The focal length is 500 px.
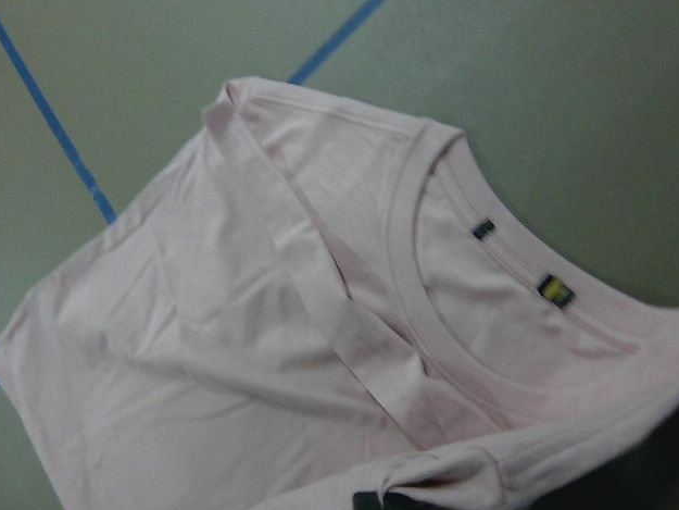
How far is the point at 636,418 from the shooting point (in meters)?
0.216

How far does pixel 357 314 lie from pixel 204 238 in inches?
5.02

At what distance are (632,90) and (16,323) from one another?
0.473m

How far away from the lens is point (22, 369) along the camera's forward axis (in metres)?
0.404

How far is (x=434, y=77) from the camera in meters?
0.317

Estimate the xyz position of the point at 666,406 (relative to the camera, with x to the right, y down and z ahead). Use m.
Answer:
(0.142, 0.066, 0.219)

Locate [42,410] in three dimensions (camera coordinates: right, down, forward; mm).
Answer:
(-232, 121, 392)

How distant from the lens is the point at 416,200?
310mm

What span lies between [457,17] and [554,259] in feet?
0.532

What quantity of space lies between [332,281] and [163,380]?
14.4 centimetres

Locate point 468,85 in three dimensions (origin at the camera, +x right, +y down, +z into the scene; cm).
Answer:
(7.9, -10.4, 30.8)

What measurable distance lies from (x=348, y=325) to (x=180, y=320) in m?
0.126

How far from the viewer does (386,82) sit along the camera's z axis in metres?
0.328

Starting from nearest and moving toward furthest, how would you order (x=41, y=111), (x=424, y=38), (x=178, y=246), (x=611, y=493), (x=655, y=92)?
1. (x=611, y=493)
2. (x=655, y=92)
3. (x=424, y=38)
4. (x=178, y=246)
5. (x=41, y=111)

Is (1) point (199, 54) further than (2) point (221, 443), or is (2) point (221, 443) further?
(1) point (199, 54)

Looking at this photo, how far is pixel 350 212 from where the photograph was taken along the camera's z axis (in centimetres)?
32.4

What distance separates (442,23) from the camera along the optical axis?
1.044 ft

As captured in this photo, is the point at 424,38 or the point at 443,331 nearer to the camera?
the point at 443,331

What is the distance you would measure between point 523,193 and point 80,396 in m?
0.346

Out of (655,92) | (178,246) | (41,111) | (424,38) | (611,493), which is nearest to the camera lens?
(611,493)

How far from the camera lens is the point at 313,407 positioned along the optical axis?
316 millimetres

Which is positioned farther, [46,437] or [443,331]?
[46,437]

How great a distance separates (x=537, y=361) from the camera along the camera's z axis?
275mm
